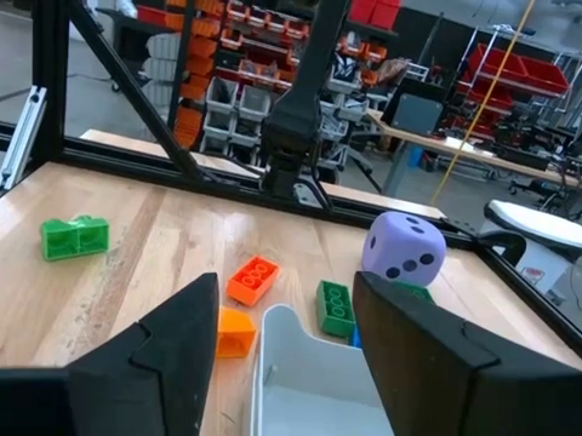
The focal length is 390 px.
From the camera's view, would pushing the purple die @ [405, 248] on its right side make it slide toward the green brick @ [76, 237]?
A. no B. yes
B
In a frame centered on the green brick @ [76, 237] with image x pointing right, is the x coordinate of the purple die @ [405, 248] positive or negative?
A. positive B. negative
A
